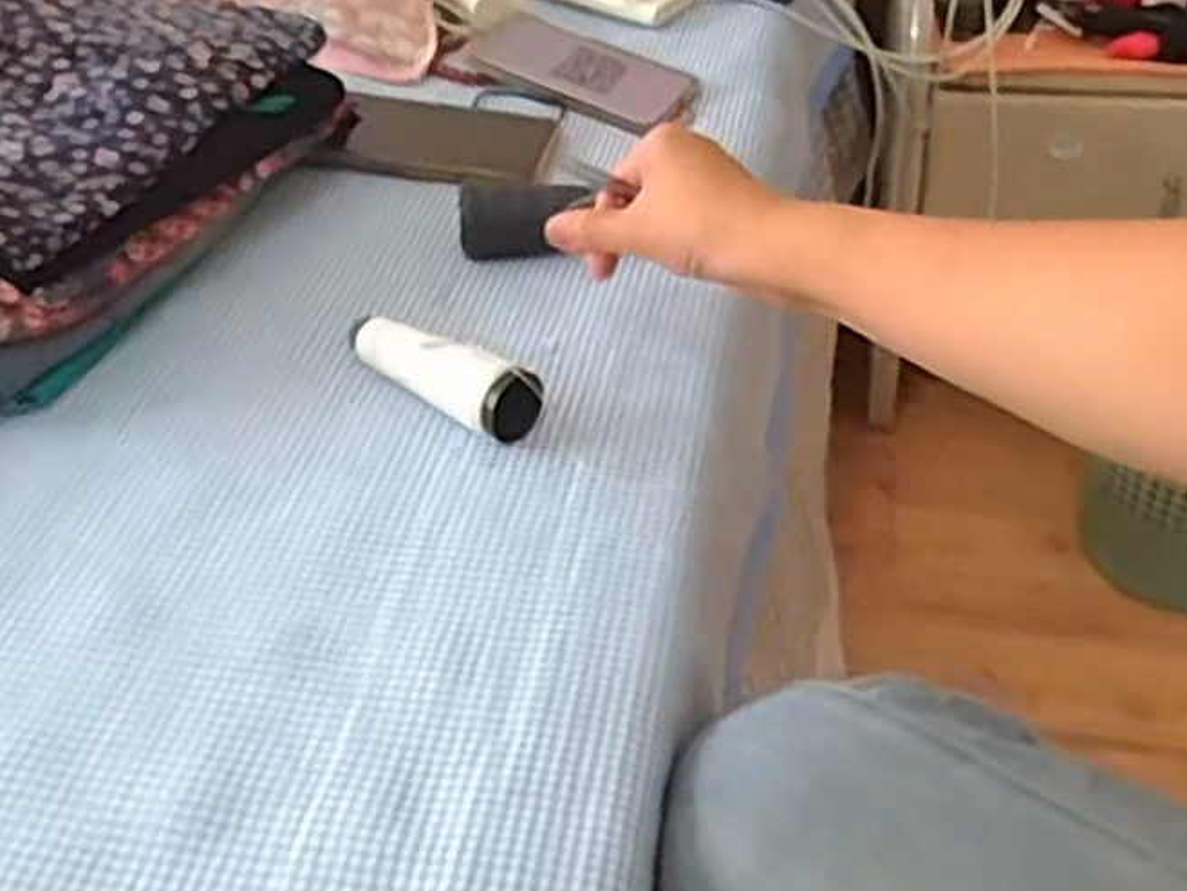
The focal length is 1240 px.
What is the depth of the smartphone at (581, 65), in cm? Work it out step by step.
Edges: (471, 31), (684, 114)
Actual span parallel to the image plane: about 16.3 cm
Apparent span = sqrt((684 - 471)^2 + (114 - 31)^2) = 229 px
Depth = focal length * actual span / apparent span = 1240 * 16.3 / 229 = 88.3 cm
